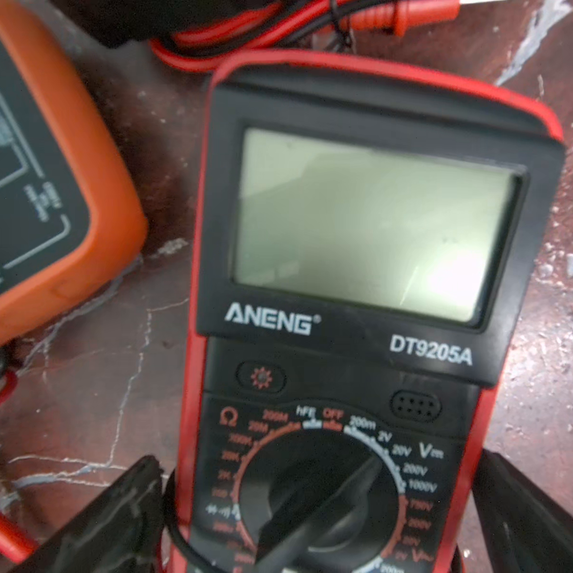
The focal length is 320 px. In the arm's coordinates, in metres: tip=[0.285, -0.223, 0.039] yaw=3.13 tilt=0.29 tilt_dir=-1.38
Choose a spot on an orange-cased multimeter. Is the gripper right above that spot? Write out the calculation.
Orange-cased multimeter: at (2, 219)
Going straight down, the gripper lands at: (319, 466)
Offset right in the picture ≈ -0.080 m
Offset up in the picture ≈ 0.067 m
Picture right, in the arm's axes = (cos(yaw), sin(yaw)) = (cos(3.13), sin(3.13)) = (-1.000, 0.012)
Picture up, in the arm's axes = (-sin(yaw), cos(yaw)) = (-0.012, -1.000)
Move = offset right × picture right + offset up × picture up = -0.080 × (-1.000, 0.012) + 0.067 × (-0.012, -1.000) = (0.079, -0.068) m
Target = tip + move = (0.285, -0.223) + (0.079, -0.068) = (0.364, -0.291) m
Length of the move = √(0.079² + (-0.068)²) = 0.104 m
Lined up (within 0.02 m)? 0.104 ≥ 0.02, so no
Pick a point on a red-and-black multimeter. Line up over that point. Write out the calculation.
Red-and-black multimeter: at (381, 174)
Going straight down, the gripper lands at: (319, 466)
Offset right in the picture ≈ 0.014 m
Offset up in the picture ≈ 0.076 m
Picture right, in the arm's axes = (cos(yaw), sin(yaw)) = (cos(3.13), sin(3.13)) = (-1.000, 0.012)
Picture up, in the arm's axes = (-sin(yaw), cos(yaw)) = (-0.012, -1.000)
Move = offset right × picture right + offset up × picture up = 0.014 × (-1.000, 0.012) + 0.076 × (-0.012, -1.000) = (-0.015, -0.076) m
Target = tip + move = (0.285, -0.223) + (-0.015, -0.076) = (0.270, -0.299) m
Length of the move = √((-0.015)² + (-0.076)²) = 0.077 m
Lined up to begin with (within 0.02 m)? 0.077 ≥ 0.02, so no
